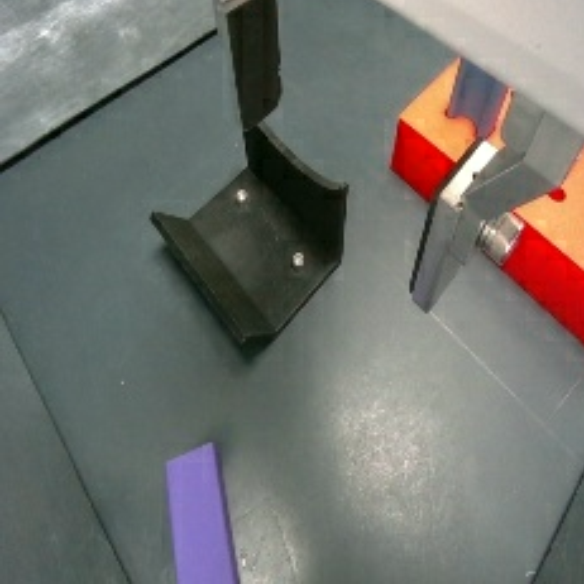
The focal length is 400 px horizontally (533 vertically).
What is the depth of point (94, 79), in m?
0.420
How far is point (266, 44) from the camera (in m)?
0.159
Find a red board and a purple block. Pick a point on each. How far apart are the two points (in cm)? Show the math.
Red board: at (562, 259), depth ~ 29.3 cm
Purple block: at (203, 547), depth ~ 23.2 cm
Gap in the image plane ~ 28.2 cm
Depth gap = 29.3 - 23.2 = 6.1 cm
Total distance = sqrt(gap in the image plane**2 + depth gap**2) = sqrt(28.2**2 + 6.1**2) = 28.9 cm
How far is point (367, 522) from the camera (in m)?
0.257
